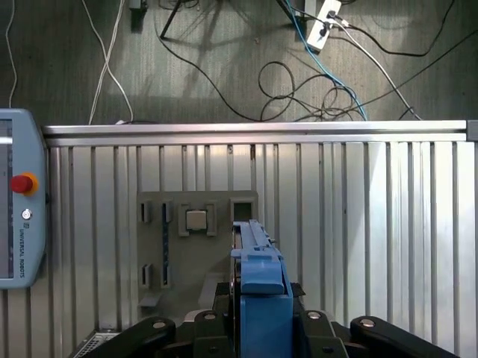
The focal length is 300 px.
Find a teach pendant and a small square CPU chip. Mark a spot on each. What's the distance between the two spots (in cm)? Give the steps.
Teach pendant: at (19, 209), depth: about 48.0 cm
Small square CPU chip: at (196, 219), depth: about 49.7 cm
Offset in the image plane: about 28.9 cm
Depth offset = 49.7 - 48.0 = 1.7 cm
Distance = sqrt(offset in the image plane^2 + depth offset^2) = sqrt(28.9^2 + 1.7^2) = 28.9 cm
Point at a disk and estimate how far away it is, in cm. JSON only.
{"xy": [261, 286], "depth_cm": 11.9}
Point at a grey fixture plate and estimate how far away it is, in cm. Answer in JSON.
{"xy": [160, 247], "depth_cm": 50.8}
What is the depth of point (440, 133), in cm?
52.1
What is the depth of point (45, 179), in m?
0.491
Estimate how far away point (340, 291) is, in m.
0.521
